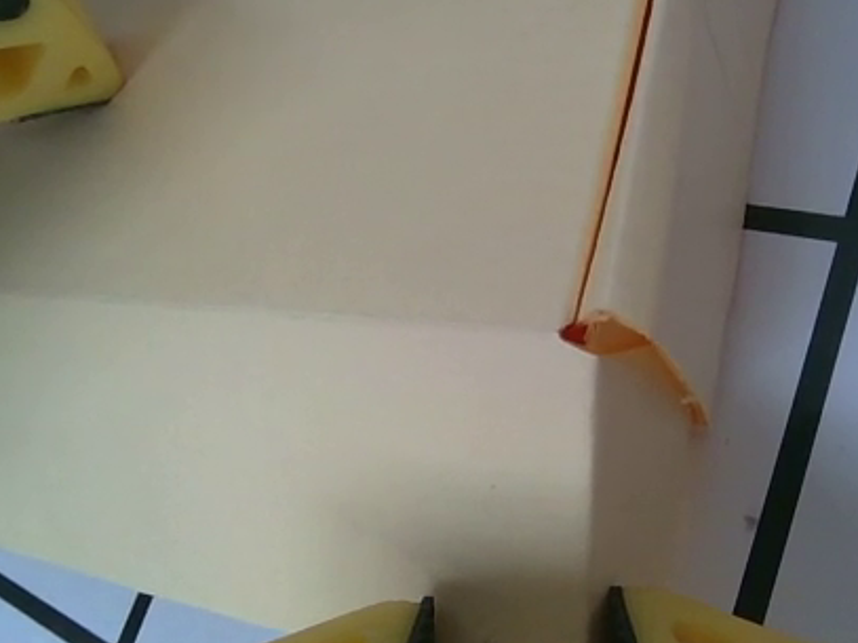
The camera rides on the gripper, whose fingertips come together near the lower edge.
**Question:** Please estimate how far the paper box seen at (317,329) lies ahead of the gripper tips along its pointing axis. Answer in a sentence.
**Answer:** I'd say 2.4 centimetres.

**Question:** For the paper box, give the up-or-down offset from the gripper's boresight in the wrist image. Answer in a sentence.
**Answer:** Moving 2.7 centimetres up aligns it.

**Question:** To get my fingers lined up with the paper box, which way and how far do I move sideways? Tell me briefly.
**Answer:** From here, 2.5 centimetres to the left.

